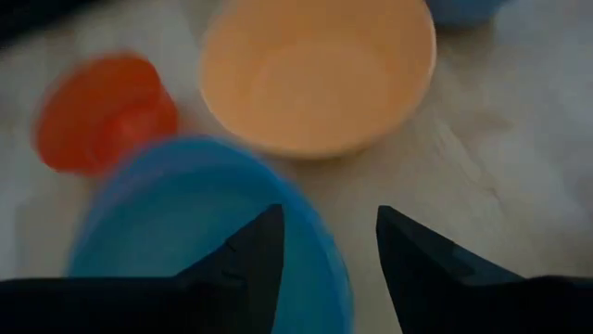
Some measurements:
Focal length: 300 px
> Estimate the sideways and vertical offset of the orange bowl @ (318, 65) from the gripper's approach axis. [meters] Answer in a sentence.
The sideways and vertical offset from the gripper's axis to the orange bowl @ (318, 65) is 0.007 meters right and 0.047 meters up.
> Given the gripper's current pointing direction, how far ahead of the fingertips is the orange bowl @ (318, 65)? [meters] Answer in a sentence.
Along the tool axis, the orange bowl @ (318, 65) sits beyond the tool tip by 0.201 meters.
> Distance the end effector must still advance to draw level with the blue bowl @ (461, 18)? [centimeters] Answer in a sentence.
The along-axis distance from the fingertips to the blue bowl @ (461, 18) works out to 19.1 centimeters.
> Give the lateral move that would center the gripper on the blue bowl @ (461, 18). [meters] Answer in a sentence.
Seen from the wrist camera, the blue bowl @ (461, 18) is offset from the fingertips by 0.129 meters right.
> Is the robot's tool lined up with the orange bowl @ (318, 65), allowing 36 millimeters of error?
no
